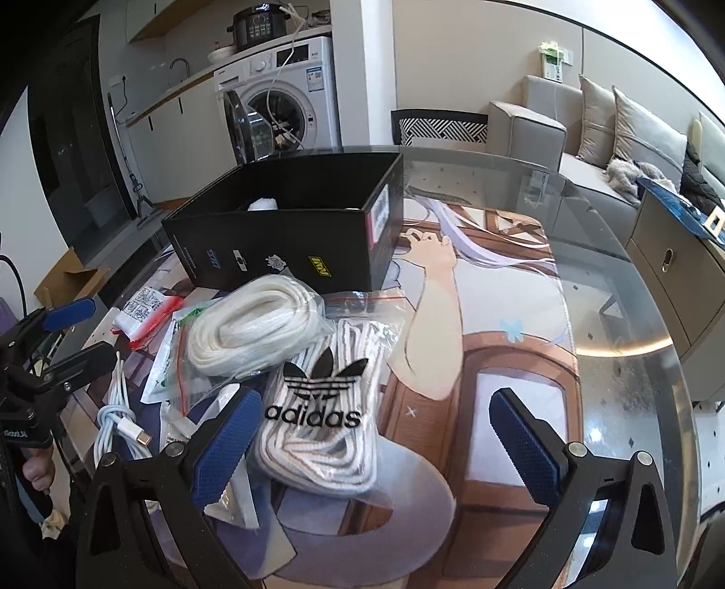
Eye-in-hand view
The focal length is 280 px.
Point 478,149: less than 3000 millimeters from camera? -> Yes.
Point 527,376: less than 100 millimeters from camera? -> No.
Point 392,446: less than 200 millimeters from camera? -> Yes.
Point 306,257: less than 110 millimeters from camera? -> No.
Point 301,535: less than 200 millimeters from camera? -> Yes.
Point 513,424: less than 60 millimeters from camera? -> No.
